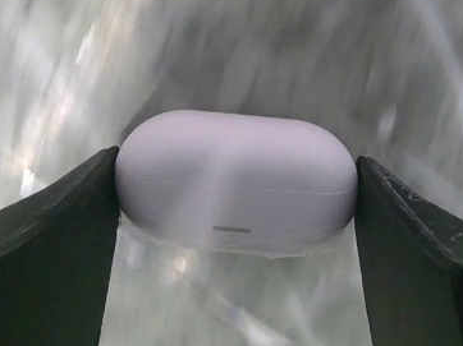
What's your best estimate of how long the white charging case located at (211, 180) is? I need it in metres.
0.063 m.
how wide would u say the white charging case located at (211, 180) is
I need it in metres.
0.036 m.
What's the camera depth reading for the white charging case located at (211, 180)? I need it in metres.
0.128 m.
